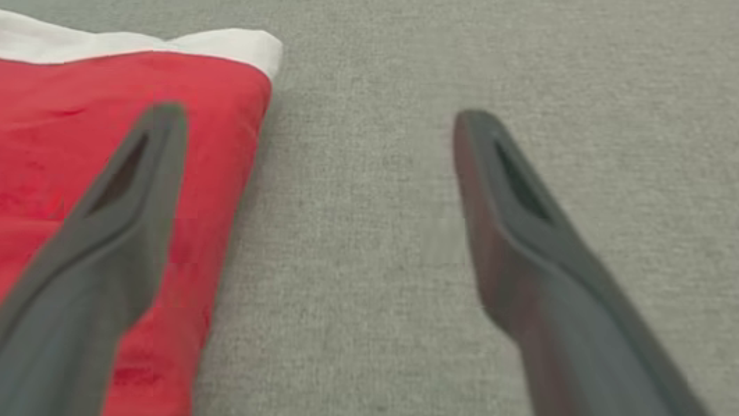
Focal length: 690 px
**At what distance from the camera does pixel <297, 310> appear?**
0.221 m

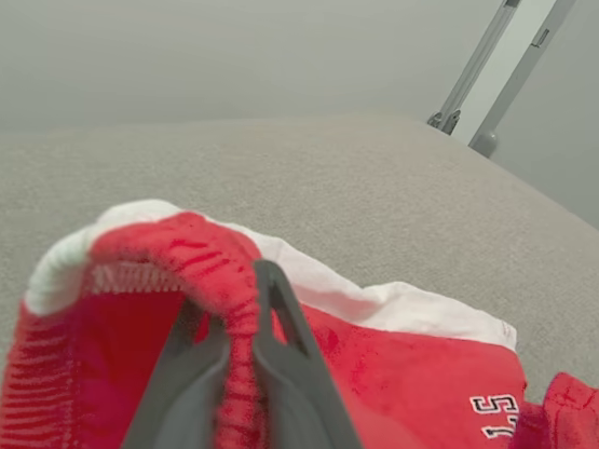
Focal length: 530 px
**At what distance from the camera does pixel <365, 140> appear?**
0.548 m

